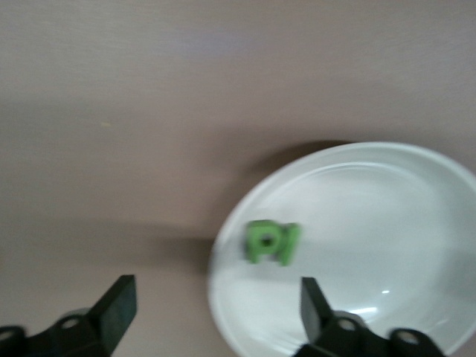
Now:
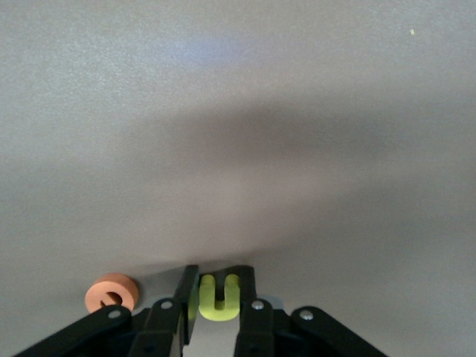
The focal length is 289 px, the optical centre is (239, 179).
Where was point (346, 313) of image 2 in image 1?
[60, 303]
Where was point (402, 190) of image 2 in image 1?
[100, 226]
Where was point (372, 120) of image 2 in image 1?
[77, 173]
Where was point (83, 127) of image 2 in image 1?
out of view
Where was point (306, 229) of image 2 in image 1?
[29, 235]
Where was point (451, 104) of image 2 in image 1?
[135, 177]
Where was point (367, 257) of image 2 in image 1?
[75, 267]
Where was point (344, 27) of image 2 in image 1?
[57, 108]
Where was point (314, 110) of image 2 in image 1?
[36, 157]
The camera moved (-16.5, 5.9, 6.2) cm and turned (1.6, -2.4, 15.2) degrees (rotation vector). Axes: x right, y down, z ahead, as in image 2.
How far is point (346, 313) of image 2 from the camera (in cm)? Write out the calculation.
Match in image 1: (60, 303)
Lens distortion: small
Corrected for the turn = (60, 303) rotated by (-1.6, 2.4, -15.2) degrees = (113, 351)
Disparity in x = 113 - 346 = -233 px
Pixels from centre = 113 - 239 = -126 px
Depth = (focal length × move right - pixels from centre × move ahead) / disparity = (289 × (-16.5) - (-126) × 6.2) / (-233) = (-4768.5 - (-781.2)) / (-233) = -3987.3 / (-233) = 17.1 cm
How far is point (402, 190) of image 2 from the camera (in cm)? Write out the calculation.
Match in image 1: (100, 226)
Lens distortion: small
Corrected for the turn = (100, 226) rotated by (-1.6, 2.4, -15.2) degrees = (132, 266)
Disparity in x = 132 - 402 = -270 px
Pixels from centre = 132 - 239 = -107 px
Depth = (focal length × move right - pixels from centre × move ahead) / disparity = (289 × (-16.5) - (-107) × 6.2) / (-270) = (-4768.5 - (-663.4)) / (-270) = -4105.1 / (-270) = 15.2 cm
